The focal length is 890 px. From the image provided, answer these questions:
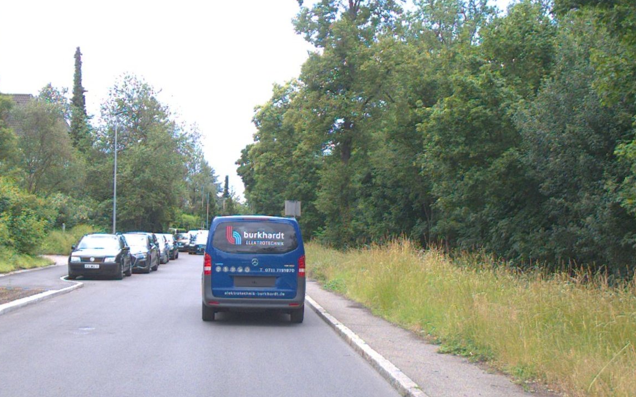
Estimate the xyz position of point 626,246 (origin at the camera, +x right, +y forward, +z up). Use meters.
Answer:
(8.64, 25.39, -1.28)

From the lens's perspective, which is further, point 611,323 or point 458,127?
point 458,127

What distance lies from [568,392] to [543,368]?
1033mm

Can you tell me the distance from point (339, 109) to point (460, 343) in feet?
117

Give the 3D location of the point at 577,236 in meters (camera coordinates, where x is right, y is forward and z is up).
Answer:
(7.94, 27.60, -1.13)

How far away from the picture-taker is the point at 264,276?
14.9 metres

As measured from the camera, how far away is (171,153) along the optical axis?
228 feet

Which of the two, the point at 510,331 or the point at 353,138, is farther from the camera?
the point at 353,138

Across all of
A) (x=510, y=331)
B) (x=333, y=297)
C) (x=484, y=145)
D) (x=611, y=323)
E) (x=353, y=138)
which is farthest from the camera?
(x=353, y=138)

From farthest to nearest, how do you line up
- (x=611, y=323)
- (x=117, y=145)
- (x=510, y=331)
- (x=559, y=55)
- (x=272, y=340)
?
(x=117, y=145) → (x=559, y=55) → (x=272, y=340) → (x=510, y=331) → (x=611, y=323)

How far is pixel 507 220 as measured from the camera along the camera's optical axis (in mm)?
34867

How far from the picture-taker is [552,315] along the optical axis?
11.5 m

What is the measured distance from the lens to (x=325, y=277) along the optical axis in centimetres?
2957

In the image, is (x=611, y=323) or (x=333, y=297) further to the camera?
(x=333, y=297)

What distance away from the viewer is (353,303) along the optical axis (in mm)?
20480

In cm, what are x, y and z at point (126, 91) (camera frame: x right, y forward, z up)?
(-1554, 7192, 832)

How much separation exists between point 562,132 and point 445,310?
13.2 m

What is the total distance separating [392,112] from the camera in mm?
46201

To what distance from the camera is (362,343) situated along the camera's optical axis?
1217 centimetres

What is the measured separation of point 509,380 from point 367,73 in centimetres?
3545

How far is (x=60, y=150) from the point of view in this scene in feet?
164

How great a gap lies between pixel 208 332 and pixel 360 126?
3168 cm

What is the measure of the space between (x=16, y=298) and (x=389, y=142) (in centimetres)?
3587
